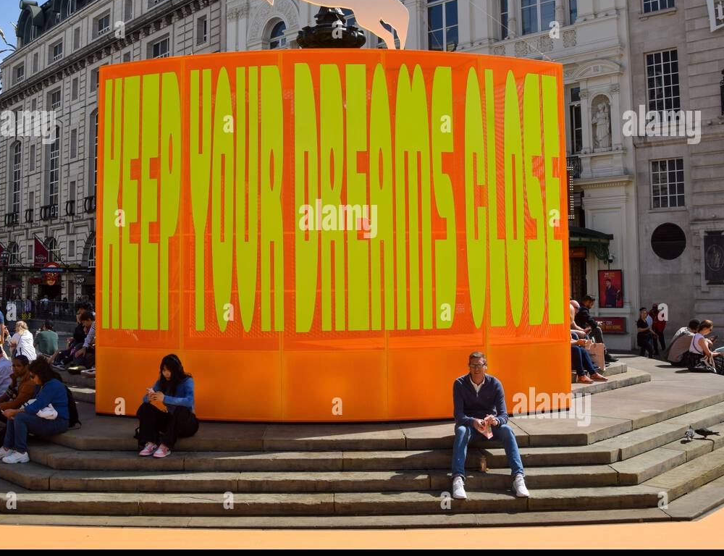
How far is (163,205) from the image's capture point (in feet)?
29.2

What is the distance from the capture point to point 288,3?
32.7 meters

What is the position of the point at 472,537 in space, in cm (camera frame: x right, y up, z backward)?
(96, -226, -605)

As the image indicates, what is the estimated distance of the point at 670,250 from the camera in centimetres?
2297

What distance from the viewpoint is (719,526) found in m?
6.35

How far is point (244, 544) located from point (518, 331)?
4.69 meters

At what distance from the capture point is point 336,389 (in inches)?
334

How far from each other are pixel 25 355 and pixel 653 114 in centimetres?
2143

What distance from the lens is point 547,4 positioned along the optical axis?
83.6ft

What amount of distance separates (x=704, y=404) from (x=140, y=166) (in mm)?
8724

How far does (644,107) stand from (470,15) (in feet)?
26.0

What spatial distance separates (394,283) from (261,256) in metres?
1.71

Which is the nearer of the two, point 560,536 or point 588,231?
point 560,536

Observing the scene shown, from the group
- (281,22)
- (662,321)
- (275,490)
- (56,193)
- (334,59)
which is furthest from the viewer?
(56,193)

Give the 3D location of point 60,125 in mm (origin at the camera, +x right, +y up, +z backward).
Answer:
(-20955, 10582, -46209)

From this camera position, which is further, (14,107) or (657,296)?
(14,107)

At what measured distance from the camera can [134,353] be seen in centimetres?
903

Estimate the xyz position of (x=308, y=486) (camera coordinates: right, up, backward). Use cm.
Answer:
(-53, -207, -684)

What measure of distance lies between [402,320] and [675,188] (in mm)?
17886

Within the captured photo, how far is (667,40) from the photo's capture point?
2300 cm
